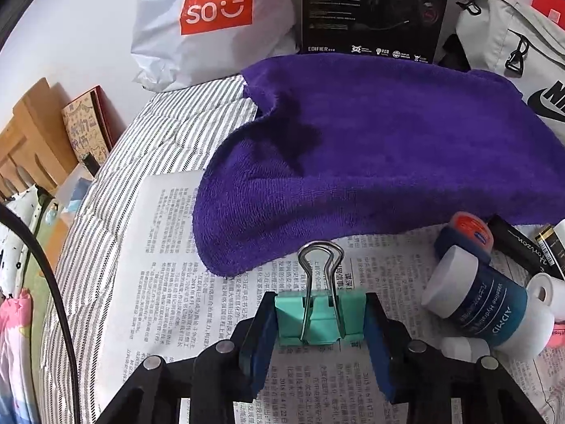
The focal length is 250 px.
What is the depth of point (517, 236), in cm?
13.5
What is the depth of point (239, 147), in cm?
12.9
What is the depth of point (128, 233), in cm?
14.3
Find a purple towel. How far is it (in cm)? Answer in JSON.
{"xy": [356, 144], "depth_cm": 18.6}
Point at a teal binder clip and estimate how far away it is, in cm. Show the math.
Location: (329, 315)
Edges: (278, 294), (364, 291)
Span in pixels = √((364 − 278)² + (294 − 291)²) = 86 px
True span ≈ 3.9 cm
Distance = focal length × true span / span in pixels = 250 × 3.9 / 86 = 11.3 cm
